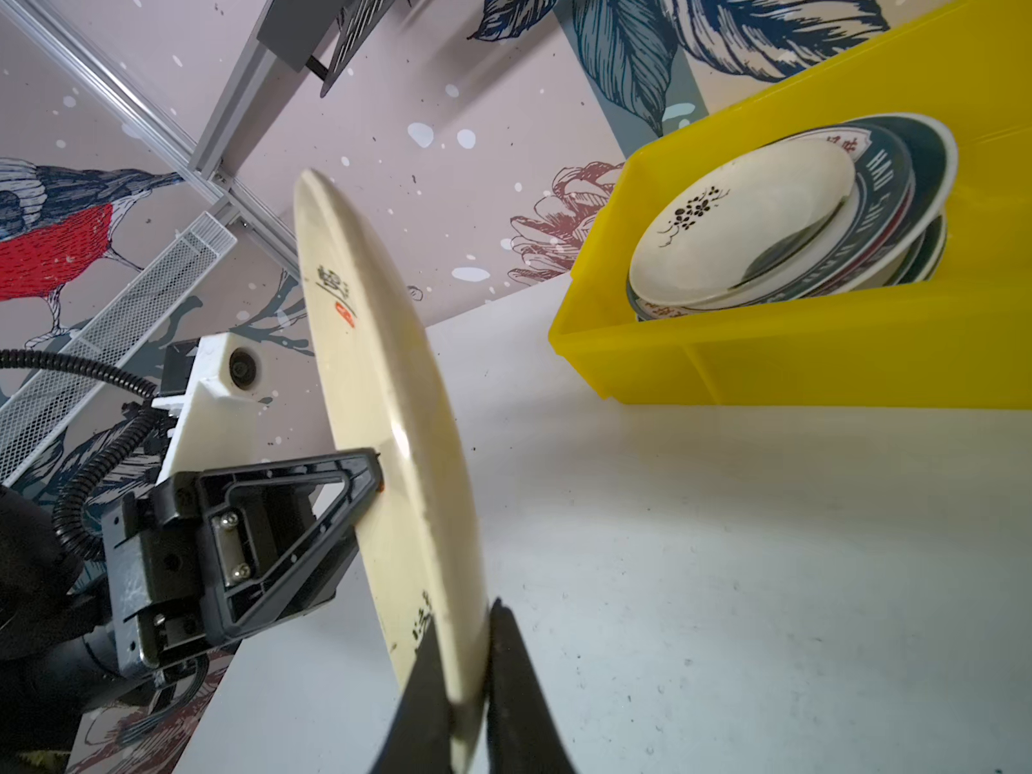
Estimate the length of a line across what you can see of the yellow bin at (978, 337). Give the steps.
Real span ≈ 24.4 cm
Edges: (821, 65), (821, 404)
Span in pixels = 404 − 65 = 339 px
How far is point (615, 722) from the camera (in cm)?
25.9
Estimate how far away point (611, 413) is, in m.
0.40
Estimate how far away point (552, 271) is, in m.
0.63
